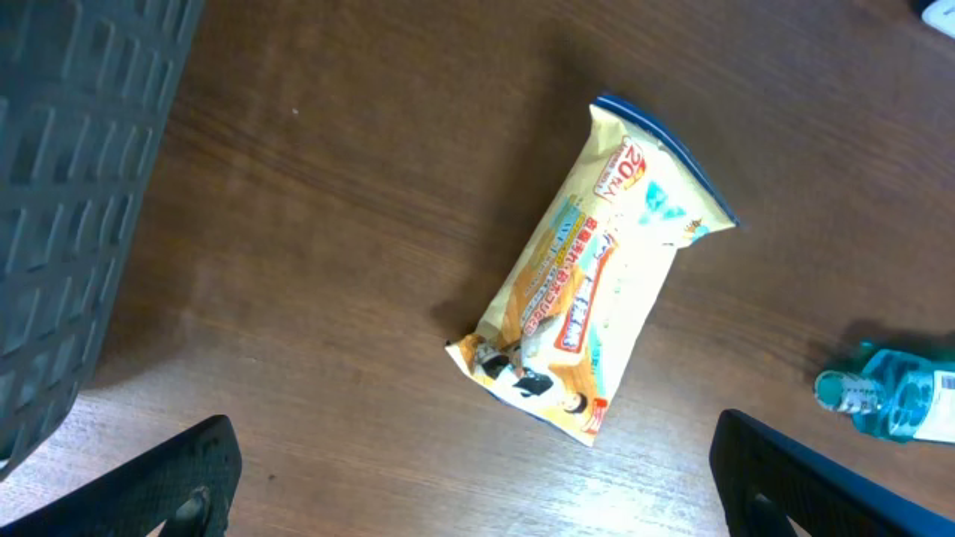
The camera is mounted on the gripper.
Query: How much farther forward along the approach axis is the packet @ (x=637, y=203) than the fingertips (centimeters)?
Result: About 22.4 cm, forward only.
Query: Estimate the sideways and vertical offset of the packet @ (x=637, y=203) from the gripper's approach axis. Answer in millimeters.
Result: To line the gripper up with the packet @ (x=637, y=203) in its own frame, it should move 101 mm to the right and 26 mm down.
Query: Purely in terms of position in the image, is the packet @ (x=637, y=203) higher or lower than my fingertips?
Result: The packet @ (x=637, y=203) is higher in the image.
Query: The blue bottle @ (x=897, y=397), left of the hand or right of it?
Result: It's right for the blue bottle @ (x=897, y=397).
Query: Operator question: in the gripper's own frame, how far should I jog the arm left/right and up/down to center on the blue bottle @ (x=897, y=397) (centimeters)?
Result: It's 32.1 cm to the right and 17.8 cm down.
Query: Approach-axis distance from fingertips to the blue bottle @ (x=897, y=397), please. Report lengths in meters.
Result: 0.217 m or so.
